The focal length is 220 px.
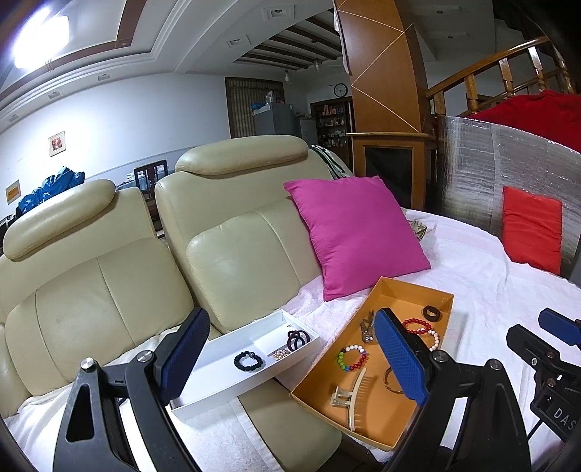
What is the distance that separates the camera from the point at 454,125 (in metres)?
0.783

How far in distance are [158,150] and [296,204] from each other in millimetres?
3614

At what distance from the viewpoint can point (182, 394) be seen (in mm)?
332

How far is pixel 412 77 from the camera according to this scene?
68.7 cm

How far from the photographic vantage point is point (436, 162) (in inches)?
37.92

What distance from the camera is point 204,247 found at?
1.826 ft

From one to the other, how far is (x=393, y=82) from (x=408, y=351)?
3.912ft

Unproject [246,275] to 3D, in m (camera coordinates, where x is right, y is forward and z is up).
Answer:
(-0.111, 0.566, -0.067)

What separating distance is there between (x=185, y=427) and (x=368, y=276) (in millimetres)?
550

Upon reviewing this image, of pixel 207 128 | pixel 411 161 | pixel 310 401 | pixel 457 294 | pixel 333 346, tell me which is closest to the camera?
pixel 310 401

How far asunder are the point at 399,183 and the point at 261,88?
4.447 metres

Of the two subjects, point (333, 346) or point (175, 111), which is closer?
point (333, 346)

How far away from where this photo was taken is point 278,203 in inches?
27.21

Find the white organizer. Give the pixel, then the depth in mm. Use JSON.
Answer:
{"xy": [203, 401], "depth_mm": 296}

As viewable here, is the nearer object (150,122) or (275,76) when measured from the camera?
(150,122)

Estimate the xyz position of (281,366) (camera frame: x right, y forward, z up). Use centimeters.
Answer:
(-1.7, 39.1, -22.8)

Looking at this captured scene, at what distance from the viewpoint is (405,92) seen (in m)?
0.755

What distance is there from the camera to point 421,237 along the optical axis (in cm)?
73.1
